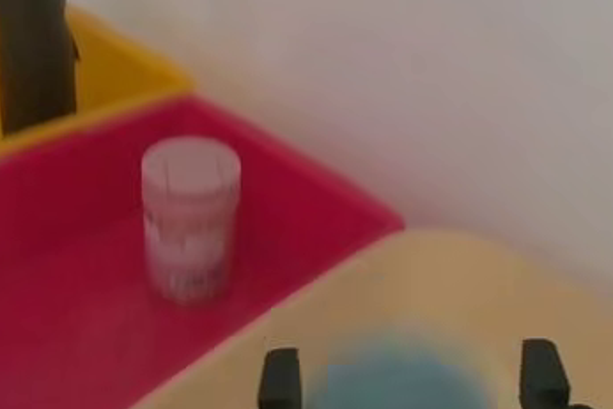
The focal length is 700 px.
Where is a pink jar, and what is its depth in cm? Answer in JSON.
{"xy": [190, 174], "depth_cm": 34.0}
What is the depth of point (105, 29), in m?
0.490
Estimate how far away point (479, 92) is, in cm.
37.5
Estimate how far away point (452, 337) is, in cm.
37.9
